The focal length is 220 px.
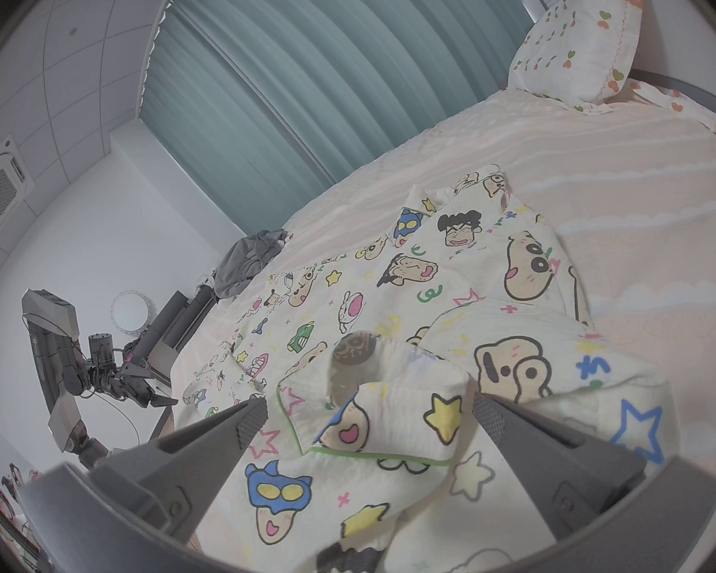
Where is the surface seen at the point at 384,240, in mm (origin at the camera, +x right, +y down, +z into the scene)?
(32, -57, 269)

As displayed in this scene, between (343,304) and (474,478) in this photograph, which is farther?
(343,304)

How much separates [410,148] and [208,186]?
2.588m

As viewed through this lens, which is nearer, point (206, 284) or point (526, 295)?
point (526, 295)

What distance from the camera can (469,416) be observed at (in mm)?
92

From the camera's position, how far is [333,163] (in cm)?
156.0

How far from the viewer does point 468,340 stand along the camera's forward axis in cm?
10.6

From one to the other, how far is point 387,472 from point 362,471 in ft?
0.042

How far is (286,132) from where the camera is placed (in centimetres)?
144.4

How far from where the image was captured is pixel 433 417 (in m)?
0.090

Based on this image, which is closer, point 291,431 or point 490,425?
point 490,425

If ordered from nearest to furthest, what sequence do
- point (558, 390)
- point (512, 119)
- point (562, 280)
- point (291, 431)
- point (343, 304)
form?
1. point (558, 390)
2. point (562, 280)
3. point (291, 431)
4. point (343, 304)
5. point (512, 119)

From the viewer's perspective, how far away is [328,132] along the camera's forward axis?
1.378m

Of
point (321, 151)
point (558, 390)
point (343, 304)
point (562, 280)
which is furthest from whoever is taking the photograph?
point (321, 151)

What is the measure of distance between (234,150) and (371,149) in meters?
1.334

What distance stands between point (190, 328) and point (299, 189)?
1.951 meters

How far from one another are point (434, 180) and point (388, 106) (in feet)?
3.907

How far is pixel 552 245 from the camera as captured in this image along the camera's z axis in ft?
0.346

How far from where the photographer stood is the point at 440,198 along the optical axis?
281 mm

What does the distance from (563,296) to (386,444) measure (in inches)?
4.72

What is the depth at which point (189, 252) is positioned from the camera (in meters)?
2.268

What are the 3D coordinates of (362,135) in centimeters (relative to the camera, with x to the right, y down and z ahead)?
(2.2, -102.7, 132.1)

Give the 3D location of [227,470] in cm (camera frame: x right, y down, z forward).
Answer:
(-4.7, 6.4, 5.6)
